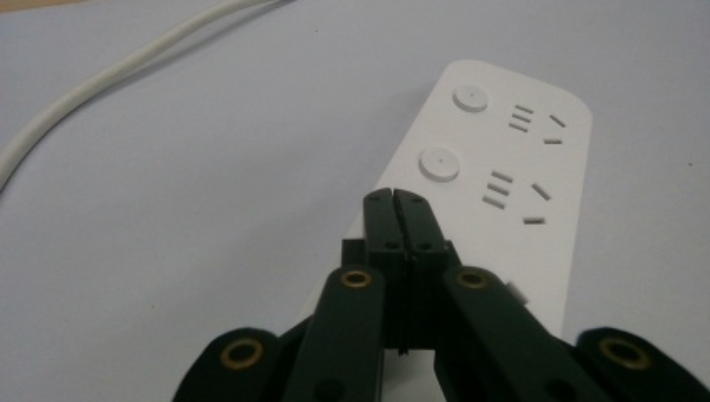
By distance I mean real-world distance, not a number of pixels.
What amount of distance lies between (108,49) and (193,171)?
0.354ft

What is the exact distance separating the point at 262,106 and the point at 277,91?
14mm

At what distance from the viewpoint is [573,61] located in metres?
0.230

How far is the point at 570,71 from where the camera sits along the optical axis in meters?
0.223

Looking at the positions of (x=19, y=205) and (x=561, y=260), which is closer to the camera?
(x=561, y=260)

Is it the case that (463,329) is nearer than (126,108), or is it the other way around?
(463,329)

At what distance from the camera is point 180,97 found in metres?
0.184

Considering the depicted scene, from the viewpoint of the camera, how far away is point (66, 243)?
13.6cm

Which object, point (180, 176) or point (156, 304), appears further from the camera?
point (180, 176)

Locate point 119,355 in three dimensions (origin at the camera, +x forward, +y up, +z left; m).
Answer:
(0.116, -0.050, 0.076)

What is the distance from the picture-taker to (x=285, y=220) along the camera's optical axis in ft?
0.489

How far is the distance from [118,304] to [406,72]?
0.178 metres

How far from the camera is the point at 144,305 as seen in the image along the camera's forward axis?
12.5 centimetres

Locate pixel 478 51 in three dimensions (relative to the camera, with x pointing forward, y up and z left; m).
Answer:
(0.227, 0.094, -0.077)

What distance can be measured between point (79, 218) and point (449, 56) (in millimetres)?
208

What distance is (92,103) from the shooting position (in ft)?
0.582

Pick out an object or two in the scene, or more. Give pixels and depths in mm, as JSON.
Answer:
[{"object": "white power strip", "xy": [504, 186], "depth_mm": 128}]

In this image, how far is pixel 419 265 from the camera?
0.252 feet
